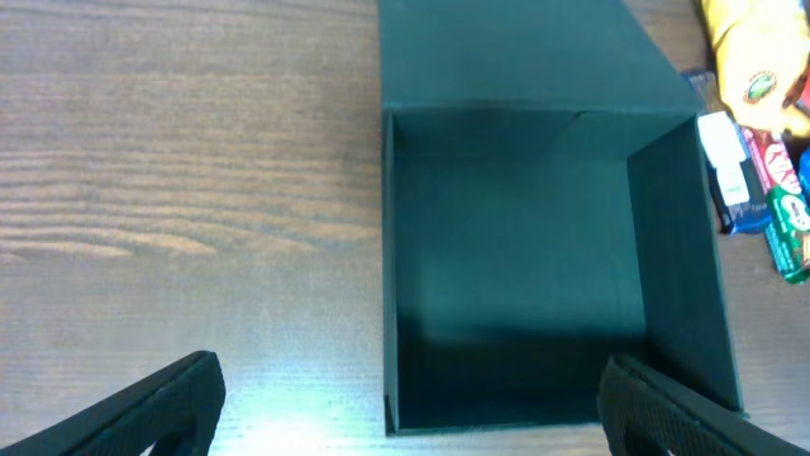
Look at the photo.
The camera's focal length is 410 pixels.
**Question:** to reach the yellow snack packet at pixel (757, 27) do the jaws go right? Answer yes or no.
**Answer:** Yes

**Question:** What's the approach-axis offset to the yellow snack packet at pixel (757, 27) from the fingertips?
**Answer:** ~28.6 cm

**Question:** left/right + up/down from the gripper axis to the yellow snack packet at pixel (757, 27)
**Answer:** Right by 27.4 cm, up by 7.3 cm

